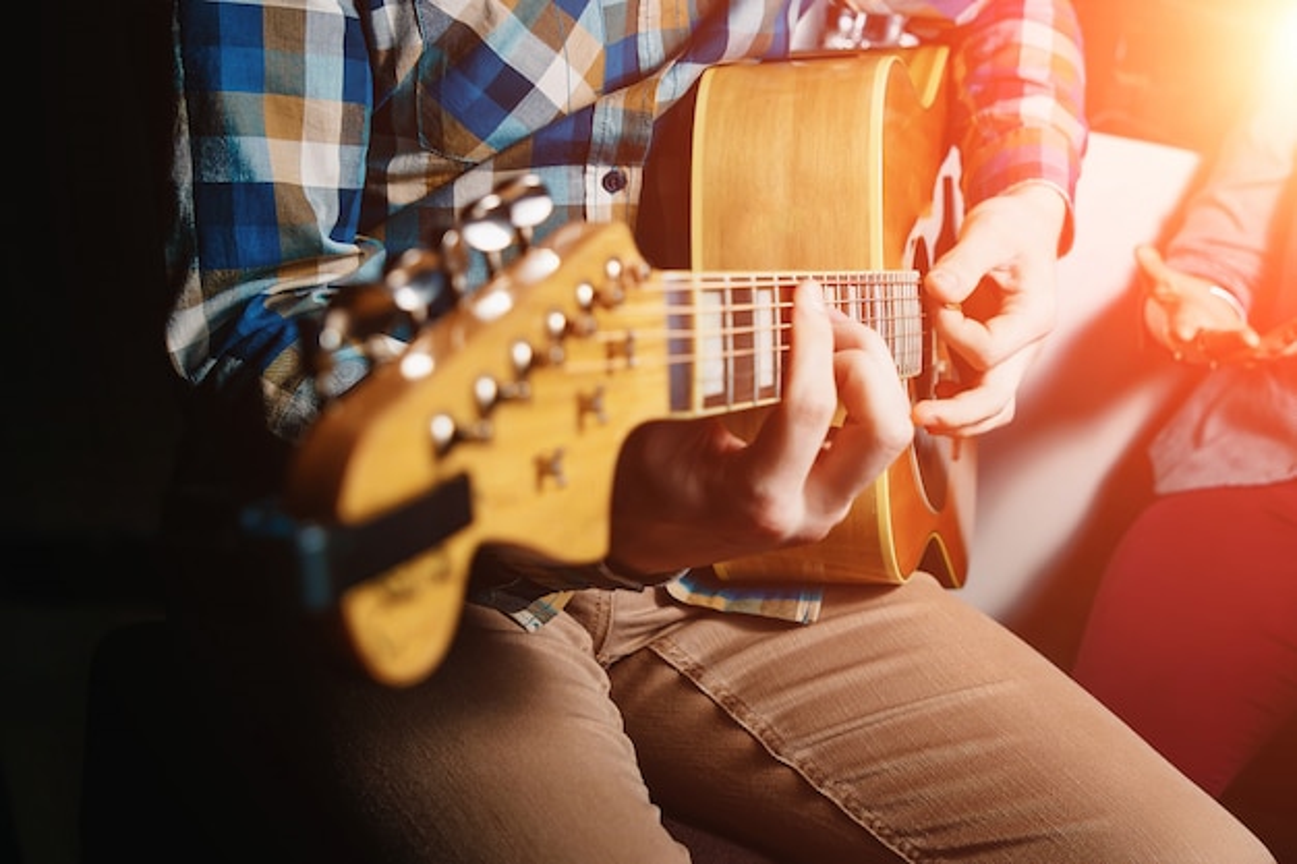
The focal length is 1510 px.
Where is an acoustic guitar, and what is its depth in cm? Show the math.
Pixel: (659, 357)
Edges: (342, 593), (952, 164)
Size in the image = √((952 - 342)² + (593 - 164)²) = 746 px
Real size ≈ 58.0 cm
Distance from the camera = focal length · real size / size in the image = 1510 · 58.0 / 746 = 117.4 cm
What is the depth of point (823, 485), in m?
1.405
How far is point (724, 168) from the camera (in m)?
1.657
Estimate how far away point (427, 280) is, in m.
1.010
